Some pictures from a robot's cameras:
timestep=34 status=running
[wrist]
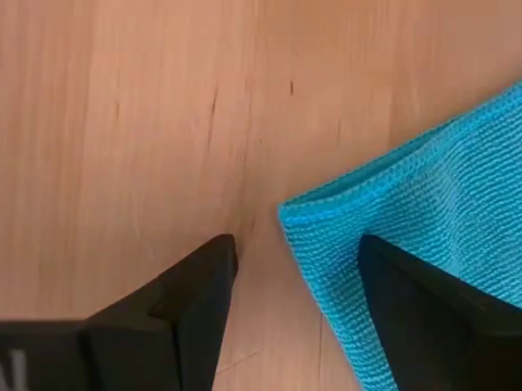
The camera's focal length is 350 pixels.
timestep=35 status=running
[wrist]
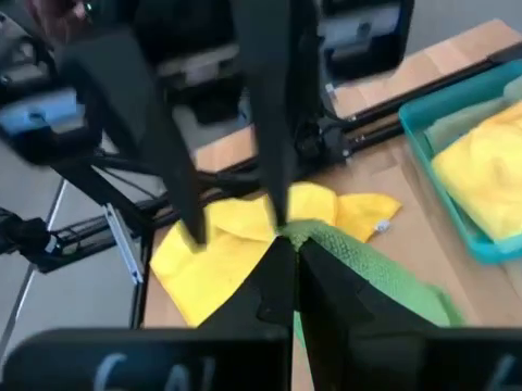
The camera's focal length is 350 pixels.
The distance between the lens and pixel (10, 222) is 68.9 cm.
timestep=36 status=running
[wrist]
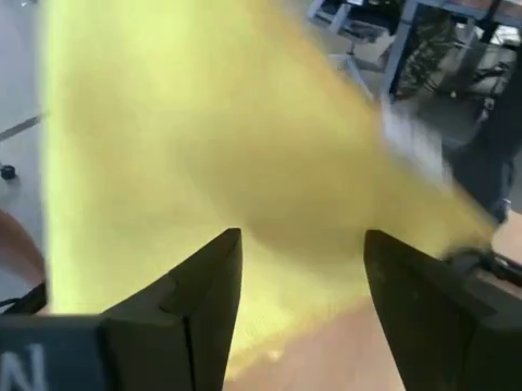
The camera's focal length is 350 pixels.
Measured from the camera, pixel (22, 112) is 187.0 cm away.
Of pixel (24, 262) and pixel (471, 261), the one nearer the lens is pixel (471, 261).
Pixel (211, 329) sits 8.0 cm from the camera.
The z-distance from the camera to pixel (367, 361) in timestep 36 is 39.1 cm.
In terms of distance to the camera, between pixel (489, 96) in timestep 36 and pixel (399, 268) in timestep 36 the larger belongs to pixel (489, 96) in timestep 36.
